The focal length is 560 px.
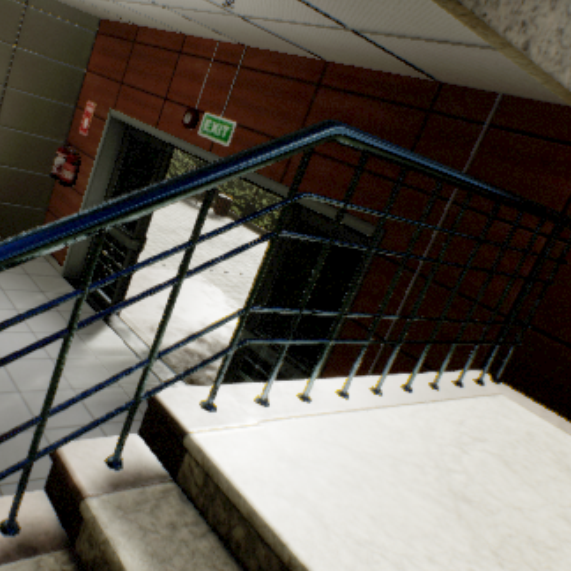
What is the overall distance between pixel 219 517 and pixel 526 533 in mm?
1003

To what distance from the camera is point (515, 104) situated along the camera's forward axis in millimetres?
3594

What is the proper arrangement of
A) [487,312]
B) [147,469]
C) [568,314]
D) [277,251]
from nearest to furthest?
[147,469] < [568,314] < [487,312] < [277,251]

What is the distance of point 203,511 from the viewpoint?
1633mm

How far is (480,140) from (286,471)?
2.71 meters

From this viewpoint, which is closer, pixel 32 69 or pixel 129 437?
pixel 129 437

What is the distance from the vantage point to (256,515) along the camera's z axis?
1473 mm

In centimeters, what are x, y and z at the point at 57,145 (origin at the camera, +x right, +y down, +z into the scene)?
(-314, -193, 718)

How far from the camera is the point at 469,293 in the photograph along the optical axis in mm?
3710

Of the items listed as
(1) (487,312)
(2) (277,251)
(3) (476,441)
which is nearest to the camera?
(3) (476,441)

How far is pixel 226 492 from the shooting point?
1538 millimetres

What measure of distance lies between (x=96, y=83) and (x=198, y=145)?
2453 mm

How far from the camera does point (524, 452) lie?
2.66m

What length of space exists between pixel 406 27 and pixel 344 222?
1.73 metres

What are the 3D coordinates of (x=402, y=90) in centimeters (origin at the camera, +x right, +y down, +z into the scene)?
(77, -136, 406)

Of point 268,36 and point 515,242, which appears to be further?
point 268,36

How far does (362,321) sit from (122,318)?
3.51m

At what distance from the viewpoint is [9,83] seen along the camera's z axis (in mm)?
6391

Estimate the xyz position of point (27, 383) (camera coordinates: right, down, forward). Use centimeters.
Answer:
(-222, 84, 455)

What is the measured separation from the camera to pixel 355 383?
2611 mm

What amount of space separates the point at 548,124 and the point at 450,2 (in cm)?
184

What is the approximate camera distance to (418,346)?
12.8 feet

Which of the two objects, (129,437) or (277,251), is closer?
(129,437)
